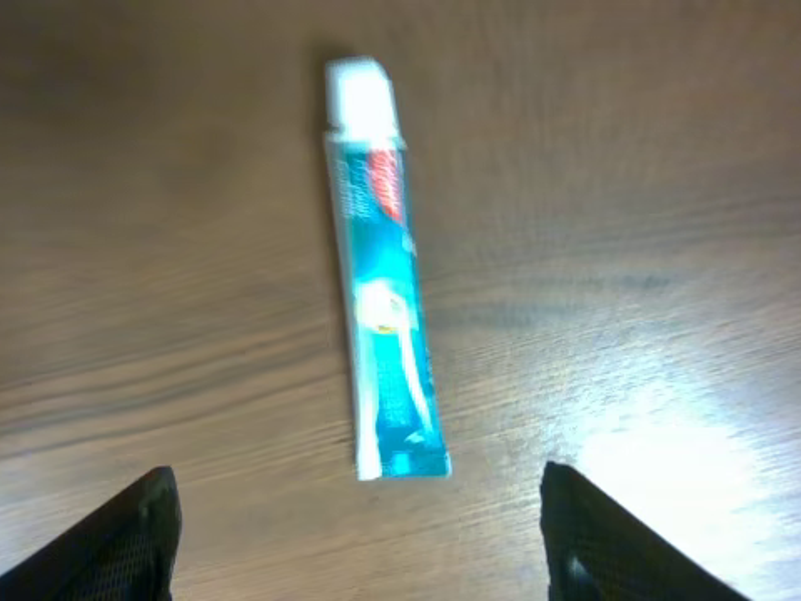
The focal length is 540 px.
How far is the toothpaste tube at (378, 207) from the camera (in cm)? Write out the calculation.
Actual size ≈ 15.5 cm
Endpoints: (364, 58), (404, 476)
Size in the image = √((404 − 364)² + (476 − 58)²) = 420 px
Distance from the camera = focal length × actual size ÷ size in the image = 540 × 15.5 ÷ 420 = 19.9 cm
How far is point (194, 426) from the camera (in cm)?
22.1
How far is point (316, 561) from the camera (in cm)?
23.2
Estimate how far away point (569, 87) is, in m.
0.195
